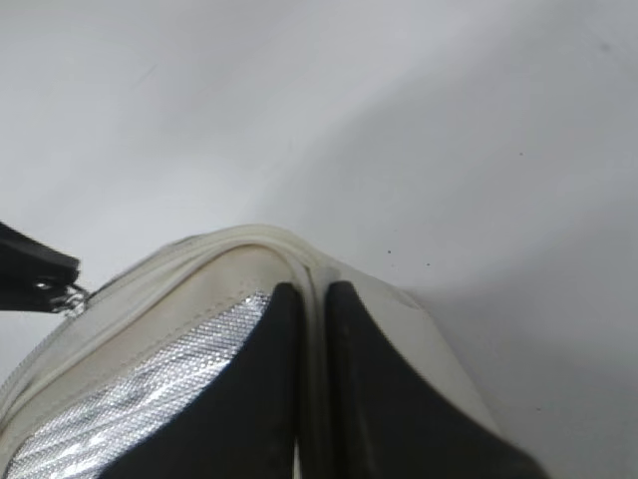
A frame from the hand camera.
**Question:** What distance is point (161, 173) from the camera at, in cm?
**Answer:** 32.3

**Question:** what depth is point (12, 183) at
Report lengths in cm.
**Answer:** 38.8

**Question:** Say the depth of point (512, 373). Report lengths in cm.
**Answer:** 21.1

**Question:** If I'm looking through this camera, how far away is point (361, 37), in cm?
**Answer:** 27.9

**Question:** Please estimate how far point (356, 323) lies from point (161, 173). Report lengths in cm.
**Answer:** 25.9

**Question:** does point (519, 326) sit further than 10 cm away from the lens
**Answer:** Yes.

